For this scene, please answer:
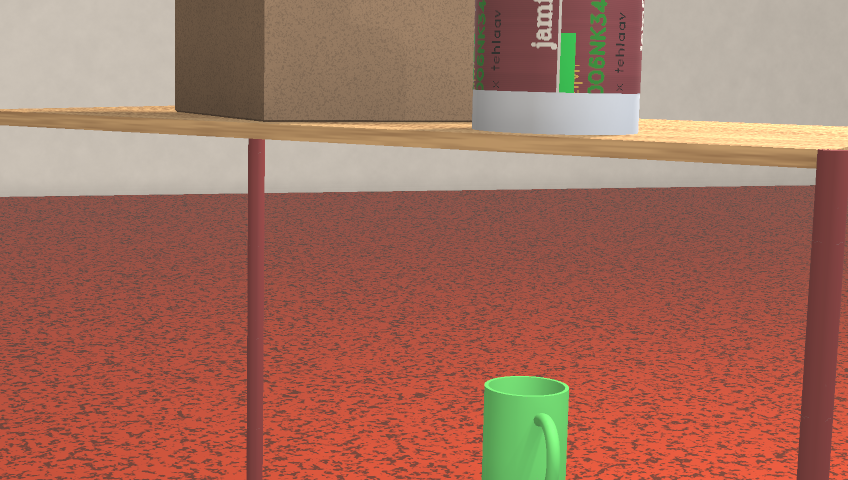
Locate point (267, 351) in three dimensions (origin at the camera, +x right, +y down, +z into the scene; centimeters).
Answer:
(-18.6, 13.2, 151.2)

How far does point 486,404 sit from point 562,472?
7.8 cm

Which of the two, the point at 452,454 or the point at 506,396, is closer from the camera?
the point at 506,396

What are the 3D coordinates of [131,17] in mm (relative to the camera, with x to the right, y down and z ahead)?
(-743, -566, 3242)

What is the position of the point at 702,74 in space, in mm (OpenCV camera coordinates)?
(853, -507, 3905)

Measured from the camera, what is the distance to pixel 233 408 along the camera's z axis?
125.6 cm

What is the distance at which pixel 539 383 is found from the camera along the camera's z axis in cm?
101.6

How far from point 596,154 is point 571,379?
0.997 metres

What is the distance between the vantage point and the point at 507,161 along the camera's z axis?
3694mm

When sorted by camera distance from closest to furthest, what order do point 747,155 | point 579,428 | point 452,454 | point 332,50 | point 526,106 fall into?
point 747,155 → point 526,106 → point 332,50 → point 452,454 → point 579,428

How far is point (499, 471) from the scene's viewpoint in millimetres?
972

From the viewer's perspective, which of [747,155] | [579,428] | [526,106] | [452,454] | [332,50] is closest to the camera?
[747,155]

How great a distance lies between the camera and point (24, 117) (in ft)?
1.805

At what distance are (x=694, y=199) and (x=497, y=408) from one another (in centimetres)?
267.2

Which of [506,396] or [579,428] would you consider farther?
[579,428]

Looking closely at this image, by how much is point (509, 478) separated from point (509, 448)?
0.023 meters

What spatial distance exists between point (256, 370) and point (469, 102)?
29.2cm

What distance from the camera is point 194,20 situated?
570 mm

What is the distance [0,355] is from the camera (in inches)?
57.46

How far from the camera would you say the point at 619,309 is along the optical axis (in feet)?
6.033

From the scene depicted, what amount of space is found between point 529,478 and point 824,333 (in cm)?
58.5

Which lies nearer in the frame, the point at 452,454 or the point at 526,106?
the point at 526,106

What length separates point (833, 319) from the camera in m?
0.401
